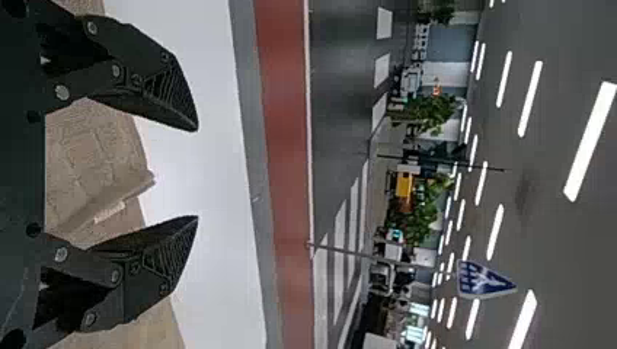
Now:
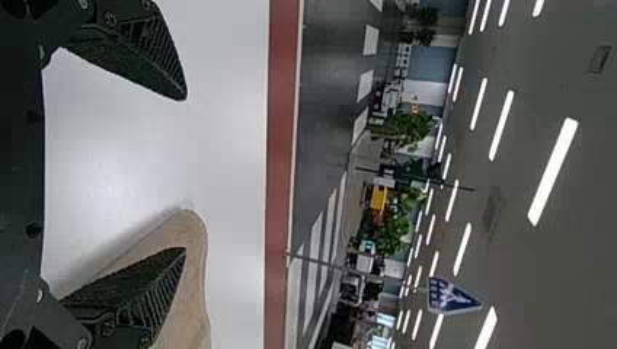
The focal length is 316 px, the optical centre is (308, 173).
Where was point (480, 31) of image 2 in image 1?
[502, 2]
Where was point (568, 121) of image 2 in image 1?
[604, 87]
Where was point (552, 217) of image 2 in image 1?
[591, 192]
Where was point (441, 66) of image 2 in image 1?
[462, 44]
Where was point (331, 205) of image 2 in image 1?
[353, 195]
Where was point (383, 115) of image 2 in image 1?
[403, 100]
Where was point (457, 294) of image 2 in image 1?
[490, 277]
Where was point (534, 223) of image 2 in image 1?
[572, 199]
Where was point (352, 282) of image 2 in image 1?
[382, 272]
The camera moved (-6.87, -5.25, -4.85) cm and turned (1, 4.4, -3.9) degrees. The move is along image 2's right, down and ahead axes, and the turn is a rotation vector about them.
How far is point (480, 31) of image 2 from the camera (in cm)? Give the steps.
In image 1: (502, 2)
Lens distortion: small
With the camera's turn undone = (502, 2) rotated by (-1, -4.4, 3.9) degrees = (479, 28)
Disparity in y = 28 - 31 = -3 px, too small to triangulate
Depth ≈ 919.1 cm
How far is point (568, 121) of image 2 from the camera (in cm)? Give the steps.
In image 1: (604, 87)
Lens distortion: small
With the camera's turn undone = (604, 87) rotated by (-1, -4.4, 3.9) degrees = (565, 116)
Disparity in y = 116 - 121 = -5 px, too small to triangulate
Depth ≈ 333.3 cm
